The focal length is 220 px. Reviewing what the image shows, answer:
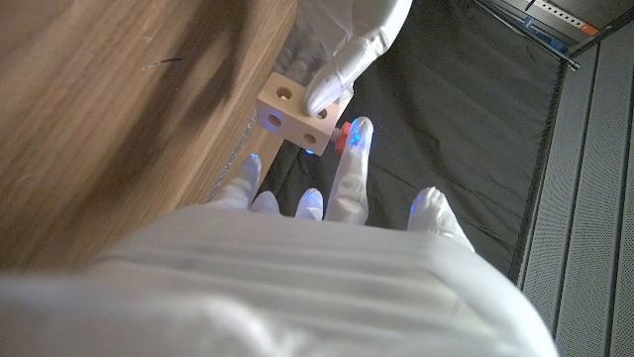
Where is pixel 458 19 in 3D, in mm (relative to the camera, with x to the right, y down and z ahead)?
(514, -577, 826)

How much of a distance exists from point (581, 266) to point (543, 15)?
160.9cm

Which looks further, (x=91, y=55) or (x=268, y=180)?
(x=268, y=180)

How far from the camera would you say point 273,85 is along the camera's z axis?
0.169 meters

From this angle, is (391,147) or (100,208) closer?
(100,208)

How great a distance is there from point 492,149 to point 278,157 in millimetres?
714

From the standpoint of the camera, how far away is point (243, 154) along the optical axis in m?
0.405

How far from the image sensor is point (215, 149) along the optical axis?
0.304m

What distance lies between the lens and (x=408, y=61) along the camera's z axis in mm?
762

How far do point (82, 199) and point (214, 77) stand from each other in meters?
0.153

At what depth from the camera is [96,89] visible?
13.7 centimetres

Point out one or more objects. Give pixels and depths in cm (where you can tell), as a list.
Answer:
- red screw (342,137)
- wooden block (295,117): 16.8 cm

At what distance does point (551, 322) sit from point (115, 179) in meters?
1.714

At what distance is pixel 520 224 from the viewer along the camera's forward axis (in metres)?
0.712

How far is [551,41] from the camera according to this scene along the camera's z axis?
168.0 centimetres

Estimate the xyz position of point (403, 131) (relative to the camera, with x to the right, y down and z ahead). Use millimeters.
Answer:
(268, -164, 713)

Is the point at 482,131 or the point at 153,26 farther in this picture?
the point at 482,131

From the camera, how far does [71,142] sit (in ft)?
0.448
